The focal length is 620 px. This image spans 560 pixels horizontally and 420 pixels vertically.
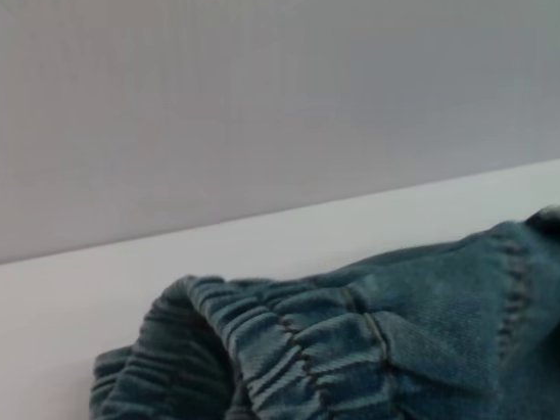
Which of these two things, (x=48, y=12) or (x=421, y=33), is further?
(x=421, y=33)

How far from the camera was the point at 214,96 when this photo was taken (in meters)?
0.283

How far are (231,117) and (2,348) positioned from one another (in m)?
0.143

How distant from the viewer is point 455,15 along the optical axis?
29.3cm

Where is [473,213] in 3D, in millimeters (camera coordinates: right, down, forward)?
(103, 2, 334)

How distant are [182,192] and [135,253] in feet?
0.128

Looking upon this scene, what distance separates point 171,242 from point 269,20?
0.122 meters

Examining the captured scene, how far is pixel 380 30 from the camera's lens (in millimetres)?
287

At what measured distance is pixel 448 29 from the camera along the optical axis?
0.297 m

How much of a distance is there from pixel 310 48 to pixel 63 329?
16.7cm

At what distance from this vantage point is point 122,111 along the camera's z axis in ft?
0.902

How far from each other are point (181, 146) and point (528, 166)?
205 mm

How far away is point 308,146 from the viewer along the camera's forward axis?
1.038ft

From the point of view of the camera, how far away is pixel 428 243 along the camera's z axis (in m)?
0.316

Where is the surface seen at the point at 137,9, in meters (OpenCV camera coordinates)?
(-0.057, -0.080, 0.249)

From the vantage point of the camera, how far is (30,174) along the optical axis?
28.2 centimetres

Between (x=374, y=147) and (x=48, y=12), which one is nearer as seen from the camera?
(x=48, y=12)

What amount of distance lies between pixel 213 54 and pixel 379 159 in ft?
0.370

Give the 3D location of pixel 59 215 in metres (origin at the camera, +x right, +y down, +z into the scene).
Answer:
(-0.105, 0.002, 0.299)

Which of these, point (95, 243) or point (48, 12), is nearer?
point (48, 12)

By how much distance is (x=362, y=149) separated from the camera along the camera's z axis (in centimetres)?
32.8
